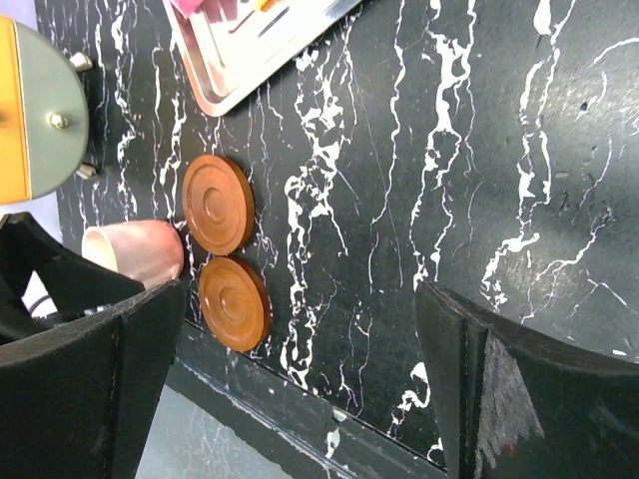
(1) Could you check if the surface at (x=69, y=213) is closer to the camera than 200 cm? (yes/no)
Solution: Yes.
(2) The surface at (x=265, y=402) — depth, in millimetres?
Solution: About 456 mm.
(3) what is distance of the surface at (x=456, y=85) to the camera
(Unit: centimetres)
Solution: About 26.4 cm.
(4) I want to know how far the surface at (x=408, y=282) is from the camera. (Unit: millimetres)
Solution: About 313 mm.
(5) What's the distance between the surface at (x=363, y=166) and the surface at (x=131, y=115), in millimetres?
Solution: About 360 mm.
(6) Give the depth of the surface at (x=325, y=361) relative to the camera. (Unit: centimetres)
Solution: About 38.2 cm.
